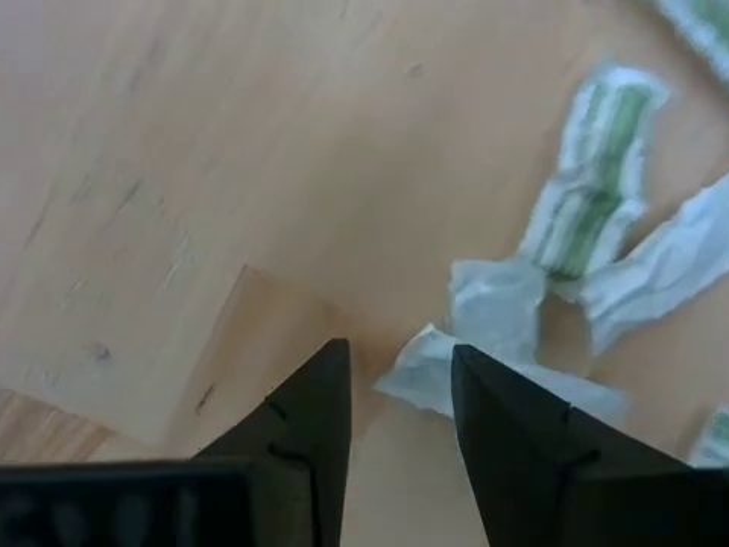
<question>which one is more distant the point at (116, 22) or the point at (419, 430)</question>
<answer>the point at (419, 430)</answer>
<question>Is the distance from the camera to the point at (307, 415) smaller than the distance from the camera to the white packet seen at (442, 373)?</question>
<answer>yes</answer>
<question>Estimate how far from the lens the point at (521, 119) is. A rough figure will do.</question>
<answer>11 cm</answer>
<question>Compute the depth of the point at (283, 75) in camera coordinates. A rough figure will do.</question>
<answer>10 cm</answer>
<question>What's the distance to the point at (673, 31) from the camera position? A rough figure will do.</question>
<answer>11 cm</answer>
<question>does the point at (214, 129) exceed 7 cm in distance from the camera</question>
<answer>yes</answer>
<question>Estimate the real-world distance between the point at (419, 430) and the point at (214, 129). A rough figure will do.</question>
<answer>8 cm</answer>
